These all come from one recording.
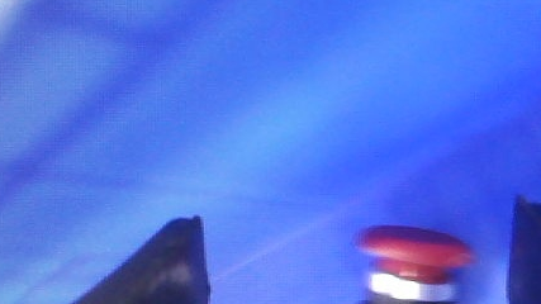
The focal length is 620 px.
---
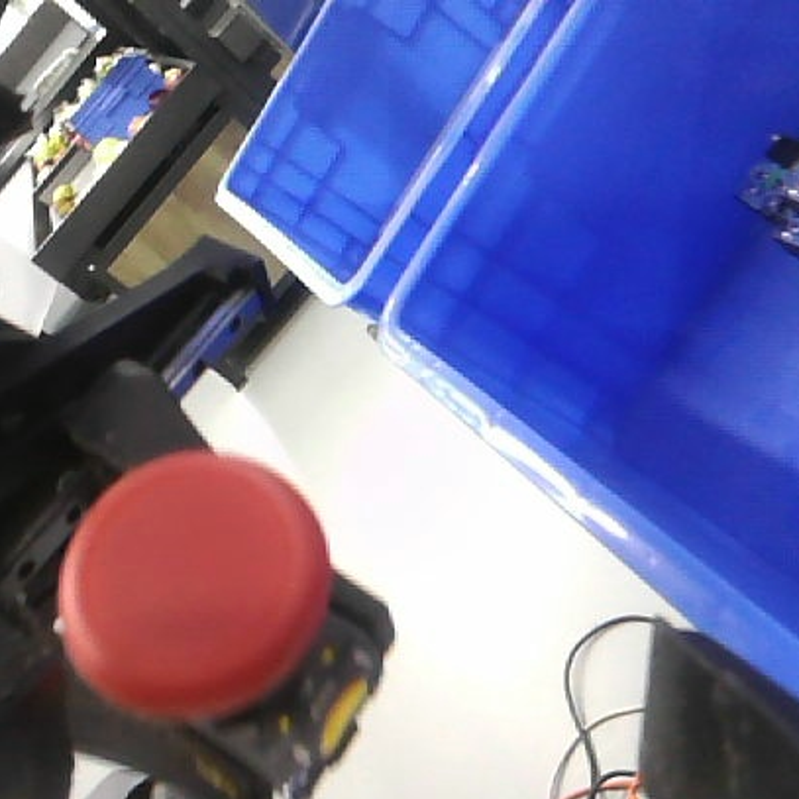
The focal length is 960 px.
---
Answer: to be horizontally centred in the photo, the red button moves right.
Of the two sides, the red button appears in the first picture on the right.
